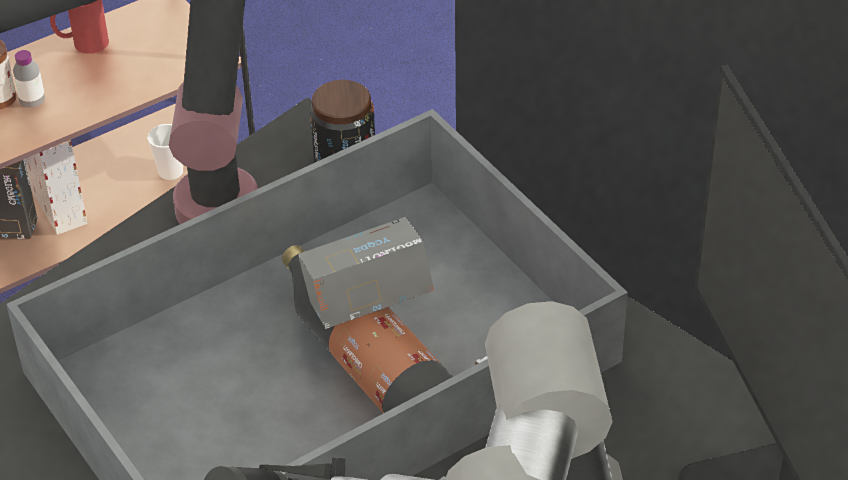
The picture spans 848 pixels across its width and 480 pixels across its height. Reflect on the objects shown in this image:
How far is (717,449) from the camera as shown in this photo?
217.6 centimetres

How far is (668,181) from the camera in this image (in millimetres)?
2690

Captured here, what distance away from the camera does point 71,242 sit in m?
3.69

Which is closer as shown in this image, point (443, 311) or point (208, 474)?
point (208, 474)

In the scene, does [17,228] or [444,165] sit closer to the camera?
[444,165]

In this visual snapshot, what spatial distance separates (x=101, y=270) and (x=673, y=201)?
0.88m

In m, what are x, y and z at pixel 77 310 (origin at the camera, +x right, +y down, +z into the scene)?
(-0.413, 0.084, 2.257)

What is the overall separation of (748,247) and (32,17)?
2.769 ft

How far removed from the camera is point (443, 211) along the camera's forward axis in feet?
8.08

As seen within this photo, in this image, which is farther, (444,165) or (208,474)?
(444,165)

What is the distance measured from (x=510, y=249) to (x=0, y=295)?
1.53 m

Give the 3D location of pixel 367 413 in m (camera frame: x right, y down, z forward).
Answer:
(-0.066, 0.204, 2.220)

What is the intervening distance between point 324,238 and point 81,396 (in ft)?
1.50

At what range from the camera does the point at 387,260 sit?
7.147ft

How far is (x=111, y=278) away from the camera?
88.89 inches

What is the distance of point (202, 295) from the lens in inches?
93.00

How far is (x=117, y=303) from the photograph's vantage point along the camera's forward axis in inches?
90.14
